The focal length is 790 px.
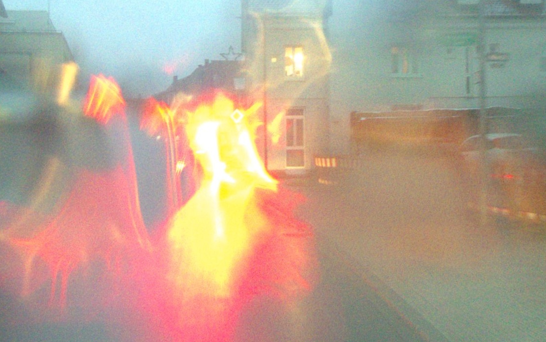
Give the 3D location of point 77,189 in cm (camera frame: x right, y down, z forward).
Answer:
(-950, 86, 3853)

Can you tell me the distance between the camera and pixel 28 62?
7209cm

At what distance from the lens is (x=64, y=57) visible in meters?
72.8

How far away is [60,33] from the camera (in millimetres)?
72677

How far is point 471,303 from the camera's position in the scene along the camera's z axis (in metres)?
7.44

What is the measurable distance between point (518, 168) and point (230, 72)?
32.2 m

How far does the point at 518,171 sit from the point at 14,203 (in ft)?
46.5

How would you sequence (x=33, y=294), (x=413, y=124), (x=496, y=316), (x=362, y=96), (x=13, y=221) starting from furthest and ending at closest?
1. (x=362, y=96)
2. (x=413, y=124)
3. (x=13, y=221)
4. (x=33, y=294)
5. (x=496, y=316)

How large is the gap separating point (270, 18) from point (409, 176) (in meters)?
17.3

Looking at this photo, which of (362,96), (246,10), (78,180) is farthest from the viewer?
(246,10)

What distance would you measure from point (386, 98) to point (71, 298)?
2834 centimetres

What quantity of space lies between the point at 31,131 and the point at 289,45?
43.6 m

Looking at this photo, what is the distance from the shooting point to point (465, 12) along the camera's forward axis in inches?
1389

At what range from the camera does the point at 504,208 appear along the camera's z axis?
1436 centimetres

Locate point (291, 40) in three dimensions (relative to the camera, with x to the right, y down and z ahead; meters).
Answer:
(0.81, -5.53, 35.05)

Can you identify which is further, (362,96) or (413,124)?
(362,96)

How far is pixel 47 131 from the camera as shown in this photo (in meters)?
72.8

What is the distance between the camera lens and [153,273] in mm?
9274

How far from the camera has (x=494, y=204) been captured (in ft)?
48.6

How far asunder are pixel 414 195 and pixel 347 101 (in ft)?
53.6

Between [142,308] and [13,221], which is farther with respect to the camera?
[13,221]

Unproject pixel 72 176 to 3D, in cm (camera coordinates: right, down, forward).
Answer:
(-974, 26, 3855)

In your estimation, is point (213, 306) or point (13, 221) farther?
point (13, 221)
